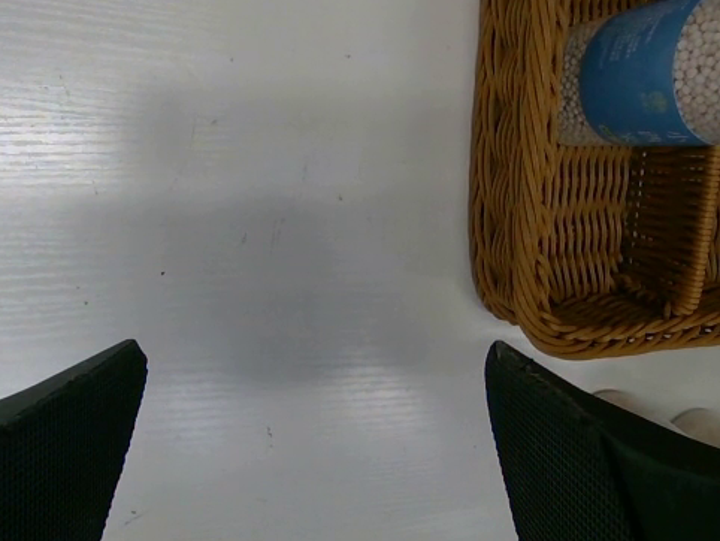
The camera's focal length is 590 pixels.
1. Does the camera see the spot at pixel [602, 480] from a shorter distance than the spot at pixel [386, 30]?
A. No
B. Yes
B
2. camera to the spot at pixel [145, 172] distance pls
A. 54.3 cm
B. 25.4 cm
B
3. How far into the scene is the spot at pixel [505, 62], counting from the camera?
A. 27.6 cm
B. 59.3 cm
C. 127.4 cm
A
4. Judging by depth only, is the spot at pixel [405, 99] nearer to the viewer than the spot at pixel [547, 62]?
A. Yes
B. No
B
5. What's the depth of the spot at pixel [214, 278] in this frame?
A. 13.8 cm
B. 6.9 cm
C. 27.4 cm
C
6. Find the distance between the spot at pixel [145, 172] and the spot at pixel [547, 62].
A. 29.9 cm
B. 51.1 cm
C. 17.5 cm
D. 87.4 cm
C
